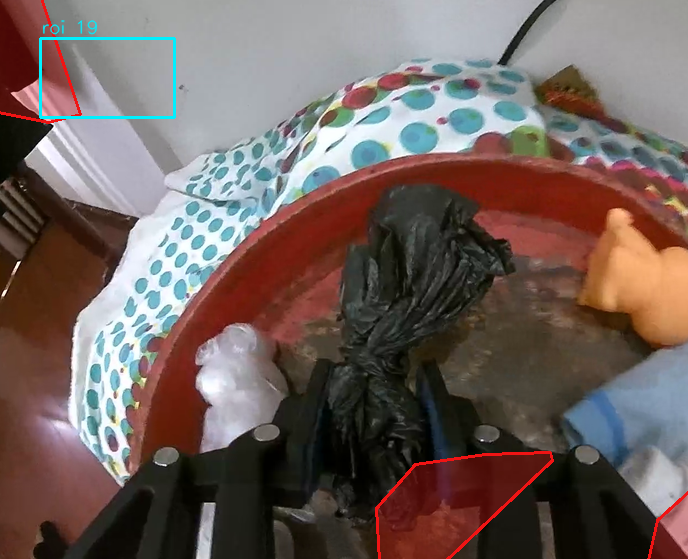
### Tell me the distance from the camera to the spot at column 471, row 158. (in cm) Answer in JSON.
{"result_cm": 16.1}

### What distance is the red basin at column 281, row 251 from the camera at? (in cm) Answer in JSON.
{"result_cm": 16.9}

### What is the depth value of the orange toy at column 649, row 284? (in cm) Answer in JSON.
{"result_cm": 10.3}

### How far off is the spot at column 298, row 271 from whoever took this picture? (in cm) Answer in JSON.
{"result_cm": 18.1}

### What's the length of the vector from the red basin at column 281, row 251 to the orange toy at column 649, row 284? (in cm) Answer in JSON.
{"result_cm": 17.9}

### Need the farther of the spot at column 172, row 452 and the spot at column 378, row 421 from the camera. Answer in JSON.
{"result": "spot at column 378, row 421"}

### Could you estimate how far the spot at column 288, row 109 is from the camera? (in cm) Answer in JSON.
{"result_cm": 39.4}

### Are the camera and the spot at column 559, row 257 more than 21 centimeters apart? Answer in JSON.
{"result": false}

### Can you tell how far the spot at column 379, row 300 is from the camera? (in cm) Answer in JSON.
{"result_cm": 10.1}

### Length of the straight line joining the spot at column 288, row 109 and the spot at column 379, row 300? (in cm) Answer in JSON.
{"result_cm": 38.0}

